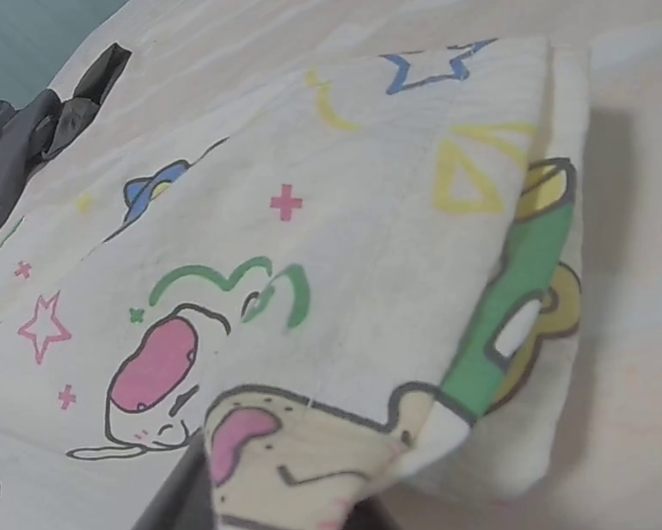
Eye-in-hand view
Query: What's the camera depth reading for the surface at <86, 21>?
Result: roughly 152.5 centimeters
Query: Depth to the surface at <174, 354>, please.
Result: roughly 9.9 centimeters
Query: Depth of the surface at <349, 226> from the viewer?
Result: roughly 8.2 centimeters
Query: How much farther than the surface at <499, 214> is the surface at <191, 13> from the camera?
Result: roughly 36.5 centimeters
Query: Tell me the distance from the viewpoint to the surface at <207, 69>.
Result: roughly 28.8 centimeters
